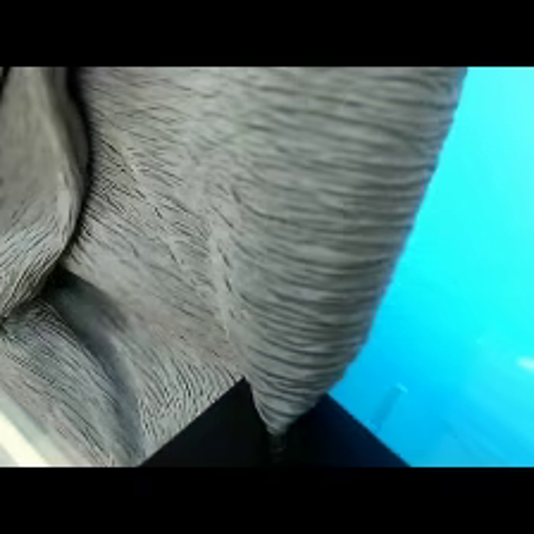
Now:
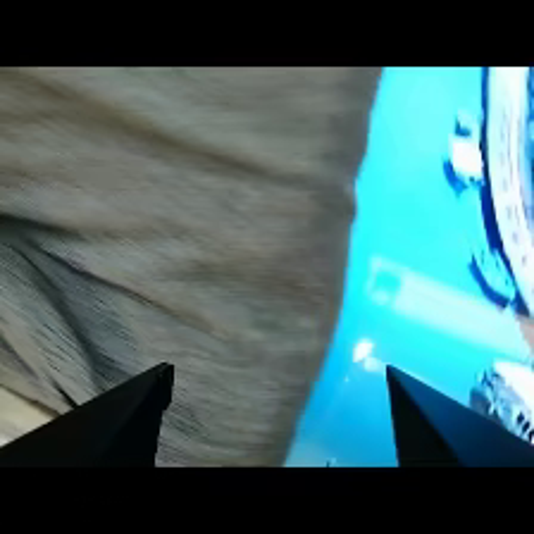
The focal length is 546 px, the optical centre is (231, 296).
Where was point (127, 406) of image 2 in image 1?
on the gripper
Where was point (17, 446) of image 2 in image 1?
on the gripper
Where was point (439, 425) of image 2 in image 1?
on the gripper
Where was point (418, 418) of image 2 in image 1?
on the gripper
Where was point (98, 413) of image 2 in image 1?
on the gripper
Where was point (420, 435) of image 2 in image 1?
on the gripper
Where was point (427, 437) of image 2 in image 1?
on the gripper
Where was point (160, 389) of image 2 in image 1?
on the gripper
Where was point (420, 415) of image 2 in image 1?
on the gripper
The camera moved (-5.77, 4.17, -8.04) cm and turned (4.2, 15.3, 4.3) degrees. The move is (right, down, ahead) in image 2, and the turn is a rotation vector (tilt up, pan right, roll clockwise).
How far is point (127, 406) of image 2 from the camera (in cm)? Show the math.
In image 1: it moves with the camera, so can't triangulate
Depth by eye ≈ 13.2 cm
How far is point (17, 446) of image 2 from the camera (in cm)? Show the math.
In image 1: it moves with the camera, so can't triangulate
Depth by eye ≈ 11.0 cm
